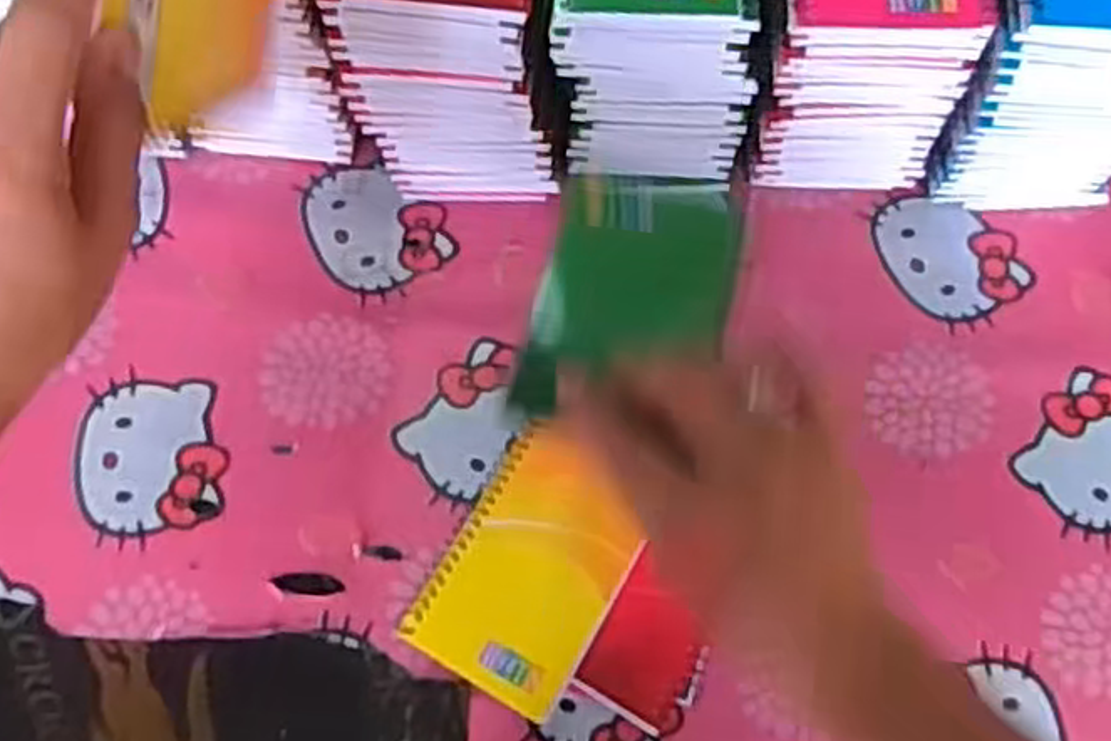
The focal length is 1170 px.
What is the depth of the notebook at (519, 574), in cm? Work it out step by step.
Edges: (592, 450), (451, 676)
Physical span ≈ 12.5 cm
Apparent span = √((592 - 451)² + (676 - 450)²) = 266 px
Depth = focal length · physical span / apparent span = 1170 · 12.5 / 266 = 55.0 cm
